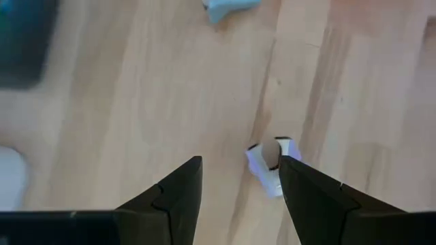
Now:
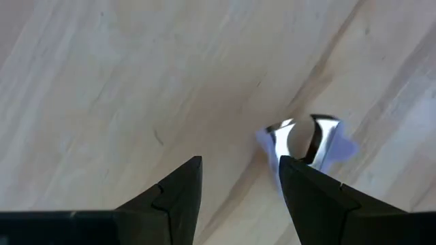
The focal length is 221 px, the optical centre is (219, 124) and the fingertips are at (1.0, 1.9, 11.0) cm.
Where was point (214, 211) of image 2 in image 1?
[231, 219]
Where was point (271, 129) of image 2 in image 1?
[251, 148]
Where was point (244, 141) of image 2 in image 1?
[236, 159]
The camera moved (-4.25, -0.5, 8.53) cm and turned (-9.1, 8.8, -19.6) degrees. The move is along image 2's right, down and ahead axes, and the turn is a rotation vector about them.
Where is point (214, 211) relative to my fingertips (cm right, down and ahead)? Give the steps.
Same point in image 1: (231, 219)
Lens distortion: small
Without the rotation = (231, 219) rotated by (9.1, -8.8, 19.6) degrees = (172, 174)
Shift in x = 172 − 214 = -42 px
Pixels from centre = 172 − 219 = -47 px
Depth = (focal length × move right − pixels from centre × move ahead) ÷ shift = (221 × (-4.25) − (-47) × 8.53) ÷ (-42) = (-939.25 − (-400.91)) ÷ (-42) = -538.34 ÷ (-42) = 12.8 cm
Right of the camera = (x − centre x) × depth ÷ focal length = (214 − 219) × 12.8 ÷ 221 = -0.3 cm
Down from the camera = (y − centre y) × depth ÷ focal length = (211 − 124) × 12.8 ÷ 221 = 5.0 cm
From the fingertips = (right, down, depth) − fingertips = (-0.3, 5.0, 12.8) − (1.0, 1.9, 11.0) = (-1.3, 3.1, 1.8) cm
Between the fingers? no
